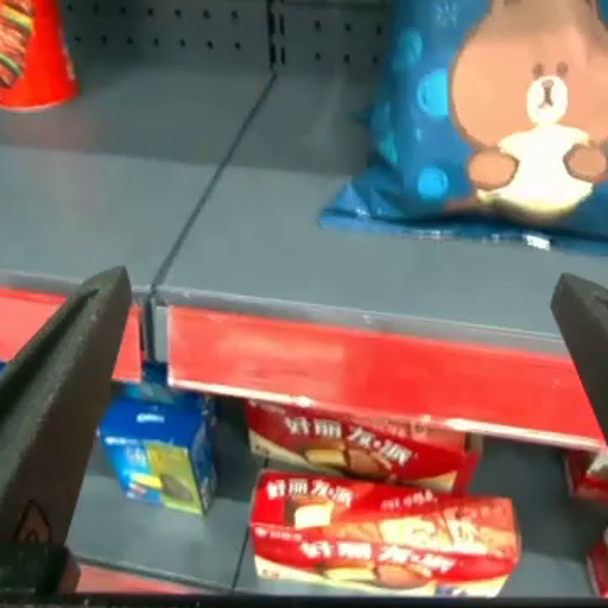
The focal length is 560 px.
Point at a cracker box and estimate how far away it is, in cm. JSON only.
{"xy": [370, 537], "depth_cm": 48.2}
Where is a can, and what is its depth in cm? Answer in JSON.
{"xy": [7, 32], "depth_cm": 37.7}
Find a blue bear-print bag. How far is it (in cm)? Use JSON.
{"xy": [539, 112], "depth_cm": 25.0}
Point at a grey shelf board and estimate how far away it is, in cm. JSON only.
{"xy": [262, 264], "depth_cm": 28.5}
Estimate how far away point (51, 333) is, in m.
0.098
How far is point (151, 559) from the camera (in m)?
0.570
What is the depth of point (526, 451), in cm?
64.7
